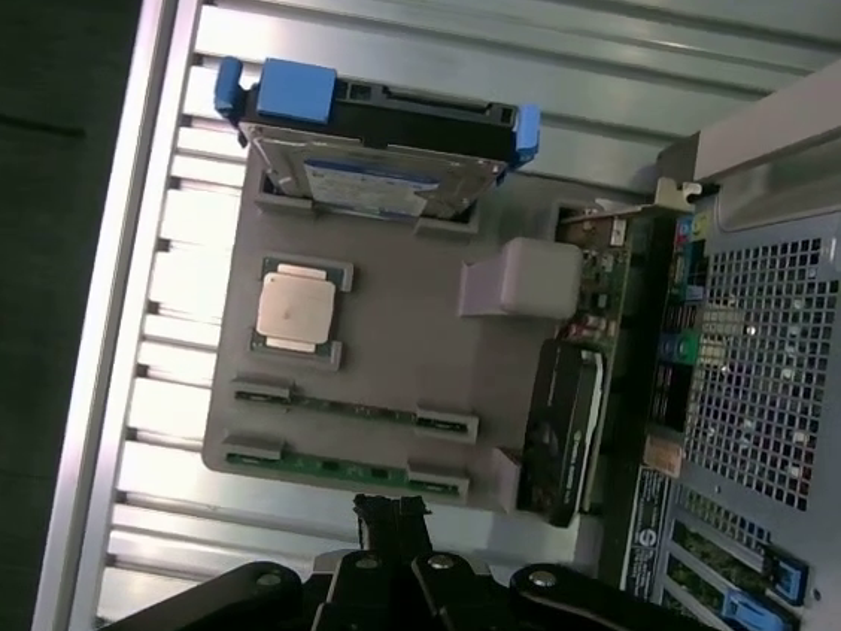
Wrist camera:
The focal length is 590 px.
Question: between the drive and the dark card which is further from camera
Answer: That would be the dark card.

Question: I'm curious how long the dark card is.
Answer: Maybe 9.2 cm.

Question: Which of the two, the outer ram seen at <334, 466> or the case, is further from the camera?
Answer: The outer ram lies farther out.

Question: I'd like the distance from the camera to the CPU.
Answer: 34.6 cm or so.

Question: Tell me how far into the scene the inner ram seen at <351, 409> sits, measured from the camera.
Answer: I'd estimate 35.4 cm.

